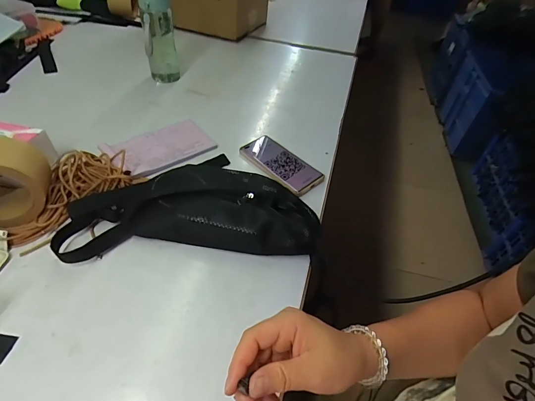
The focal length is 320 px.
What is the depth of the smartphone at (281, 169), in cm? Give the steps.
Edges: (248, 142), (314, 187)
Physical size parallel to the image plane ≈ 15.3 cm
Size in pixels = √((314 - 248)² + (187 - 142)²) = 80 px
Depth = focal length × physical size / size in pixels = 320 × 15.3 / 80 = 61.2 cm
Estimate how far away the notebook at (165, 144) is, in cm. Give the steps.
Edges: (99, 148), (217, 144)
Physical size parallel to the image plane ≈ 22.9 cm
Size in pixels = √((217 - 99)² + (148 - 144)²) = 118 px
Depth = focal length × physical size / size in pixels = 320 × 22.9 / 118 = 62.1 cm
